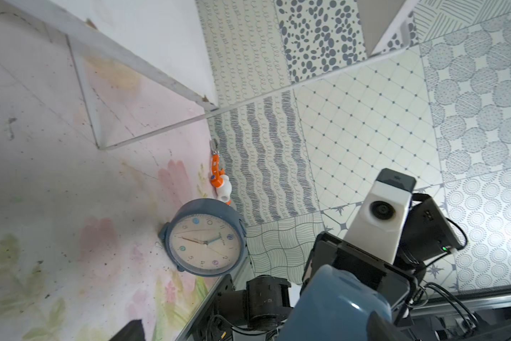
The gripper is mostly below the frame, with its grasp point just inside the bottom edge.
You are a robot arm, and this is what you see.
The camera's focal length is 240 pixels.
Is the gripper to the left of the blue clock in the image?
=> no
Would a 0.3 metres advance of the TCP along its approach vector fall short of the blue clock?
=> no
